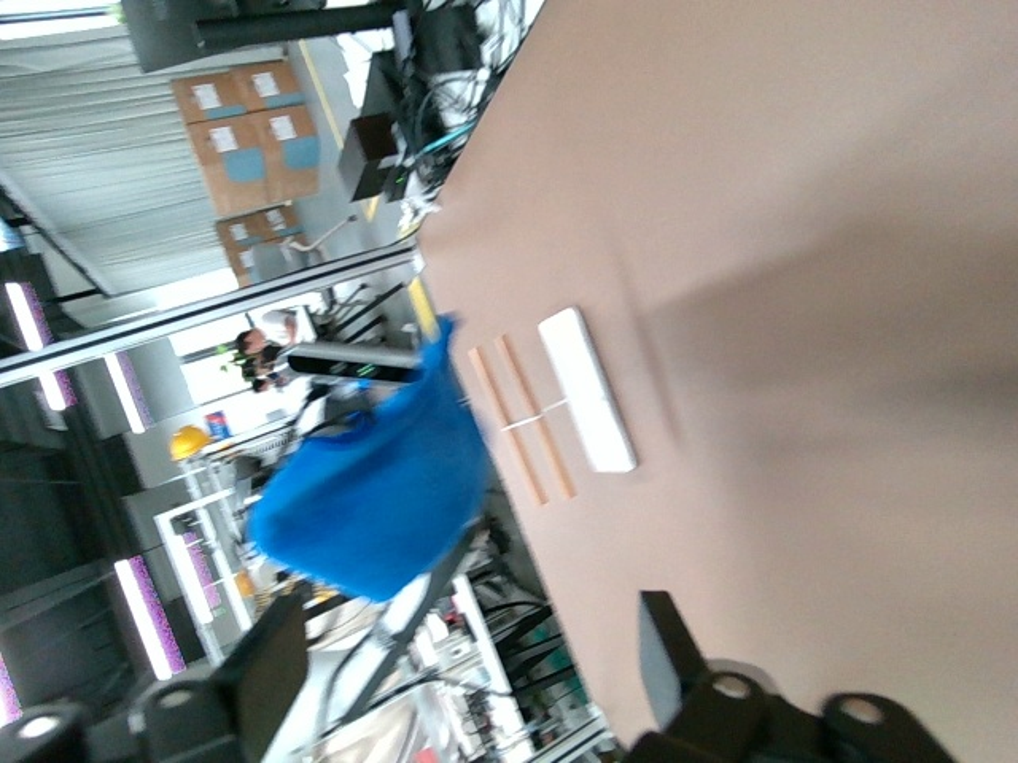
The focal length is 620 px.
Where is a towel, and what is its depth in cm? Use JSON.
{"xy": [376, 477], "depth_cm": 35.4}
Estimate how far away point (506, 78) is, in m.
0.80
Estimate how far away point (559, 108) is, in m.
0.72
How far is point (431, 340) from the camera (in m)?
0.42
